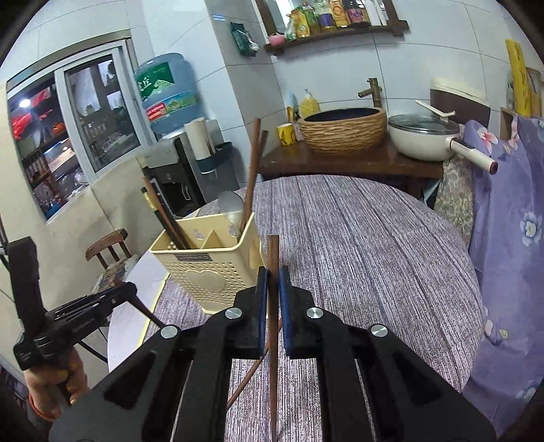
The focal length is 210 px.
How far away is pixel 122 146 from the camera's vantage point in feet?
2.823

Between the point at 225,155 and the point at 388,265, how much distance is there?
0.789 m

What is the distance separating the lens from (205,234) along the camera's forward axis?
295 millimetres

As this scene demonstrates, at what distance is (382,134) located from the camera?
26.72 inches

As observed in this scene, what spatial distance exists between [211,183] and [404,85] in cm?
106.7

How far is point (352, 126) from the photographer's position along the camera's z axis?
632 millimetres

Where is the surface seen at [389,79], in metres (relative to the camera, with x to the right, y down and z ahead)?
(0.566, -0.681, 0.730)

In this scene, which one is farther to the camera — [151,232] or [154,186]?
[151,232]

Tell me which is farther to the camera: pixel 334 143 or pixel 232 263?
pixel 334 143

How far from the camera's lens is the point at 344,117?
88.6 centimetres

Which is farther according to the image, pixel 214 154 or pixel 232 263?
pixel 214 154

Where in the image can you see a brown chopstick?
(272, 306)

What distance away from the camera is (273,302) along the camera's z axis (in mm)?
121

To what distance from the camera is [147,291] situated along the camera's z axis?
1.308 ft

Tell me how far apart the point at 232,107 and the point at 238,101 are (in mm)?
43

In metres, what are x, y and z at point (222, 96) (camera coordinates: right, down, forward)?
(-0.228, -0.560, 0.816)

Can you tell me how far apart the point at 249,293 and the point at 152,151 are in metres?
0.995

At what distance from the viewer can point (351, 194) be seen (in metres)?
0.510
